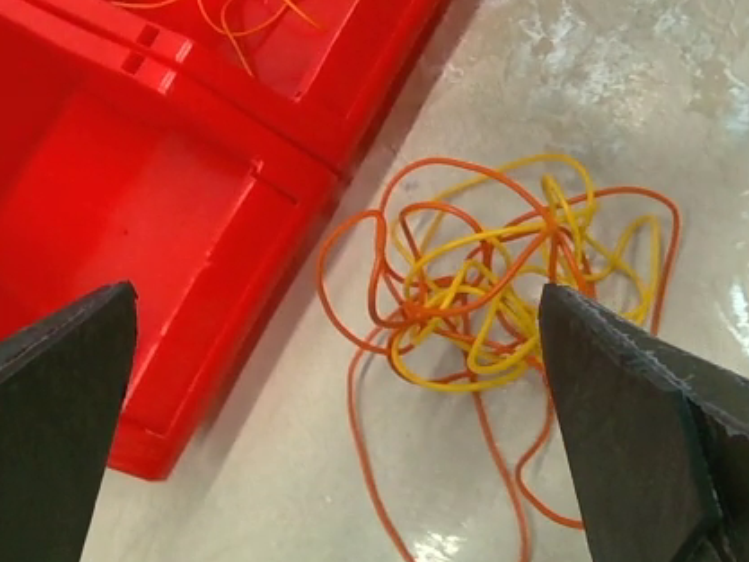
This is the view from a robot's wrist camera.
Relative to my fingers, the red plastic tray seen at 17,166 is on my left.
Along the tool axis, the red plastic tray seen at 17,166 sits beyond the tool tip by 0.148 m.
